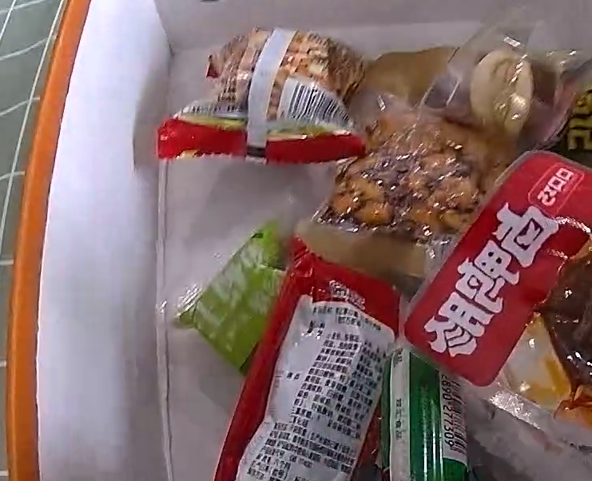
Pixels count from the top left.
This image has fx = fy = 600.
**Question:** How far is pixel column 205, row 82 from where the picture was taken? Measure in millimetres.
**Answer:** 296

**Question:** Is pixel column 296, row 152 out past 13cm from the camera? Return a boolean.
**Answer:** true

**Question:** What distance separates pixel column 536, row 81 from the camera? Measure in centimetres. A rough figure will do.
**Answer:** 21

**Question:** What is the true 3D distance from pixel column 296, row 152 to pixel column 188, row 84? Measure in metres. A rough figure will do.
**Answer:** 0.10

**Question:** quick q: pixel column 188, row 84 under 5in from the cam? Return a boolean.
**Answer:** false

